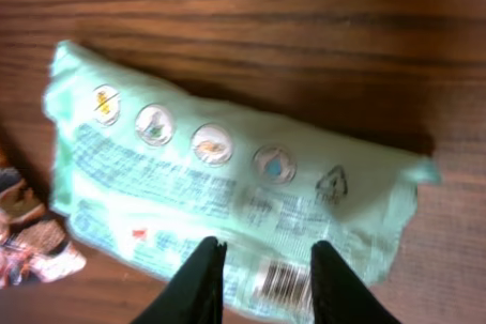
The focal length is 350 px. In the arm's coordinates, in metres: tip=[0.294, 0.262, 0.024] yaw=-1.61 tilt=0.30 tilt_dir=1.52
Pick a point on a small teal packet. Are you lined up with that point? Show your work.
Small teal packet: pixel (184, 168)
Spot straight below the gripper: (289, 227)
Error right in the picture ~ -0.035 m
Error up in the picture ~ 0.014 m
Picture right, in the arm's axes = (cos(yaw), sin(yaw)) = (cos(-1.61), sin(-1.61)) = (-0.039, -0.999)
Picture up, in the arm's axes = (-sin(yaw), cos(yaw)) = (0.999, -0.039)
Move = error right * picture right + error up * picture up = -0.035 * (-0.039, -0.999) + 0.014 * (0.999, -0.039) = (0.015, 0.034) m
New position = tip + move = (0.294, 0.262) + (0.015, 0.034) = (0.309, 0.296) m
Distance to move = sqrt(0.015**2 + 0.034**2) = 0.037 m
Lined up (within 0.02 m)? 0.037 >= 0.02, so no
